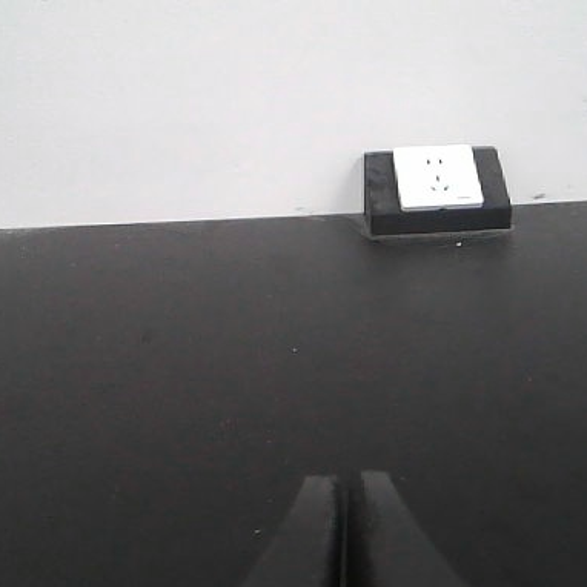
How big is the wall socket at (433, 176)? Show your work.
Real size: about 8.7 cm
Opposite edges: (397, 179), (477, 174)
Size in the image = sqrt((477 - 397)^2 + (179 - 174)^2) = 80 px
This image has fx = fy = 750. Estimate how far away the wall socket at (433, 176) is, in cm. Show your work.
Depth = focal length * real size / size in the image = 750 * 8.7 / 80 = 81.6 cm
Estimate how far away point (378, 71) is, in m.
0.810
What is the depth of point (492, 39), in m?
0.803
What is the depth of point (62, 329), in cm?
57.0
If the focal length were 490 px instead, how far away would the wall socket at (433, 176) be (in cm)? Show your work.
Depth = focal length * real size / size in the image = 490 * 8.7 / 80 = 53.3 cm
